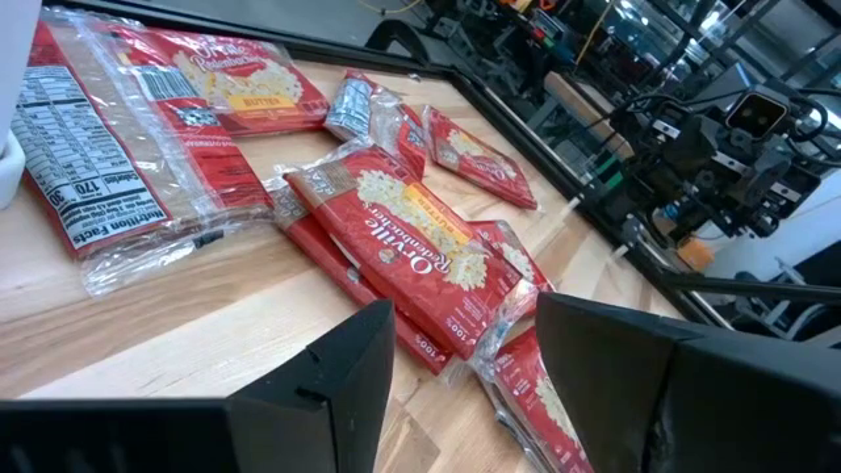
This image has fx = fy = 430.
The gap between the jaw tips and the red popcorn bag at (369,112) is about 34.7 centimeters.
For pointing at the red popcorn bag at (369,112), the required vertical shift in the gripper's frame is up.
